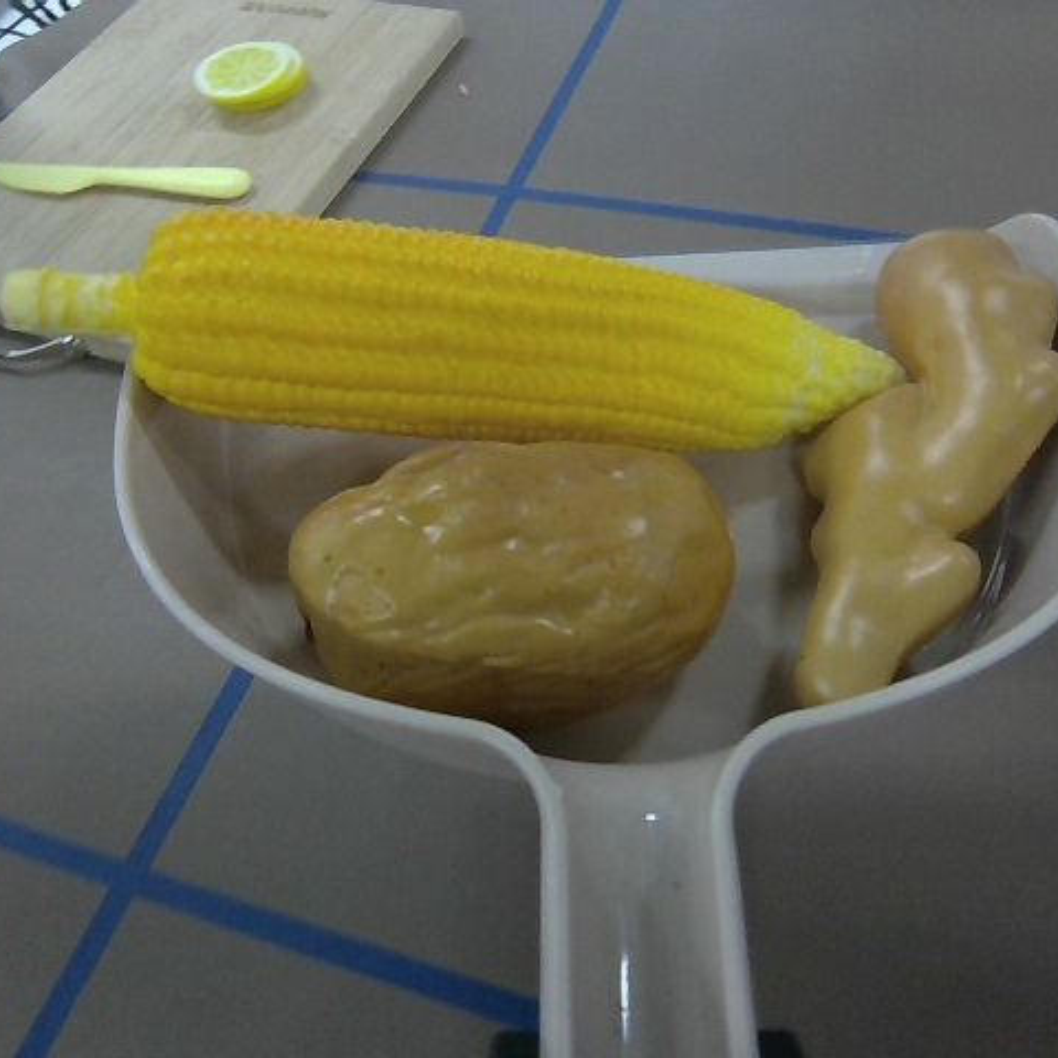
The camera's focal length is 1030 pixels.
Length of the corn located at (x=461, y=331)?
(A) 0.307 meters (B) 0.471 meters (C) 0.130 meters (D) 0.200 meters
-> (D)
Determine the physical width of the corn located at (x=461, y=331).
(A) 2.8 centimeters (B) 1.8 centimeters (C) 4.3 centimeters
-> (C)
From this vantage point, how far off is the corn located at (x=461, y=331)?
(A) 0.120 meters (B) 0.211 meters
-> (B)
